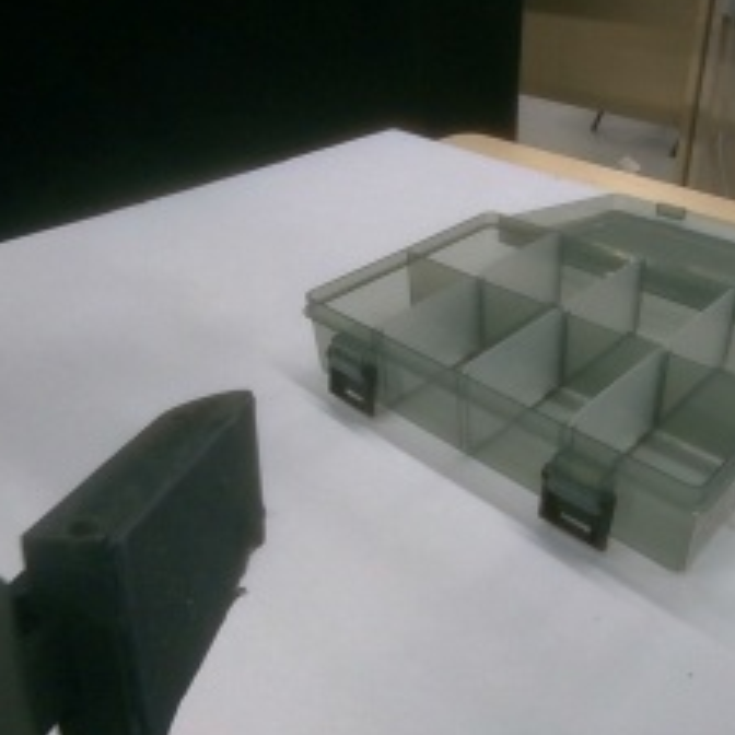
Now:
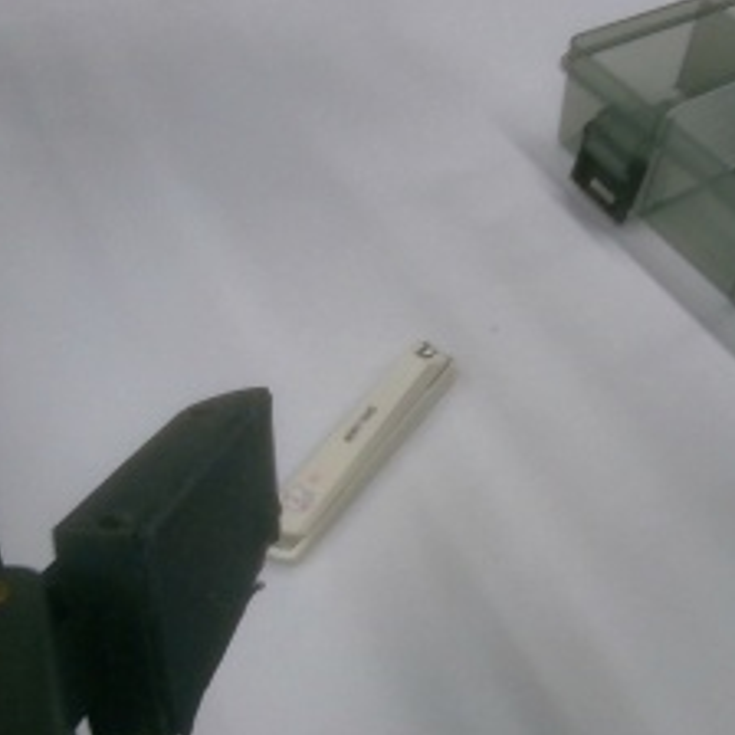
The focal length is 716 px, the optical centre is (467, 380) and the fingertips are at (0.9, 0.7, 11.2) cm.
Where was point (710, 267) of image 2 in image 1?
[443, 432]
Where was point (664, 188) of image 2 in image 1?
[402, 384]
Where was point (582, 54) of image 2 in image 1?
[318, 303]
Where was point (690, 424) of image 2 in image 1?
[438, 549]
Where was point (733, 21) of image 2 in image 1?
[433, 262]
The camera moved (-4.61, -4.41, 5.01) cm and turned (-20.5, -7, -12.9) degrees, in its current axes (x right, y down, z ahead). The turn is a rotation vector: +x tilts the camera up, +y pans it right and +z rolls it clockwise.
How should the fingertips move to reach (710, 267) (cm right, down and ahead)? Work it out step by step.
In image 1: (443, 432)
Lens distortion: small
Corrected for the turn = (443, 432) rotated by (20.5, 7, 12.9) degrees = (550, 175)
Parallax in x = 550 - 710 = -160 px
Pixels from centre = 550 - 467 = 83 px
Depth = (focal length × move right - pixels from centre × move ahead) / parallax = (716 × (-4.61) - 83 × 5.01) / (-160) = (-3300.76 - 415.83) / (-160) = -3716.59 / (-160) = 23.2 cm
Right of the camera = (x - centre x) × depth / focal length = (710 - 467) × 23.2 / 716 = 7.9 cm
Down from the camera = (y - centre y) × depth / focal length = (267 - 380) × 23.2 / 716 = -3.7 cm
From the fingertips = (right, down, depth) - fingertips = (7.9, -3.7, 23.2) - (0.9, 0.7, 11.2) = (7.0, -4.4, 12.0) cm
If I closed now, would that point be between the fingertips? no
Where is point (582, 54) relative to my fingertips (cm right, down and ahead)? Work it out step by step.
In image 1: (318, 303)
Lens distortion: small
Corrected for the turn = (318, 303) rotated by (20.5, 7, 12.9) degrees = (449, 1)
Parallax in x = 449 - 582 = -133 px
Pixels from centre = 449 - 467 = -18 px
Depth = (focal length × move right - pixels from centre × move ahead) / parallax = (716 × (-4.61) - (-18) × 5.01) / (-133) = (-3300.76 - (-90.18)) / (-133) = -3210.58 / (-133) = 24.1 cm
Right of the camera = (x - centre x) × depth / focal length = (582 - 467) × 24.1 / 716 = 3.9 cm
Down from the camera = (y - centre y) × depth / focal length = (54 - 380) × 24.1 / 716 = -11.0 cm
From the fingertips = (right, down, depth) - fingertips = (3.9, -11.0, 24.1) - (0.9, 0.7, 11.2) = (3.0, -11.7, 12.9) cm
If I closed now, would that point be between the fingertips? no
